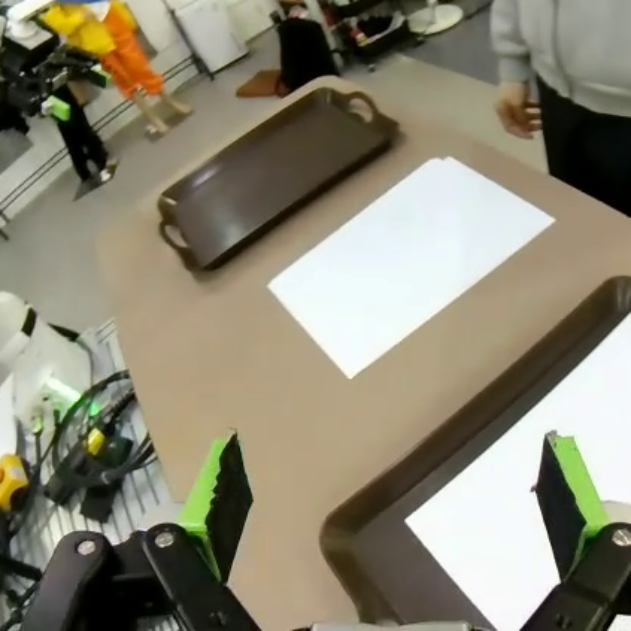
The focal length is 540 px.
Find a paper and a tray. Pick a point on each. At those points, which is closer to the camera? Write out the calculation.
Paper: at (445, 227), depth ≈ 66.6 cm
Tray: at (319, 139), depth ≈ 89.4 cm
Compare the depths: 66.6 < 89.4
Closer: paper
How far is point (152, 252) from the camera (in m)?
0.859
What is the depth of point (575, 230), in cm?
59.4
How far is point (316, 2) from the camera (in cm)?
291.7
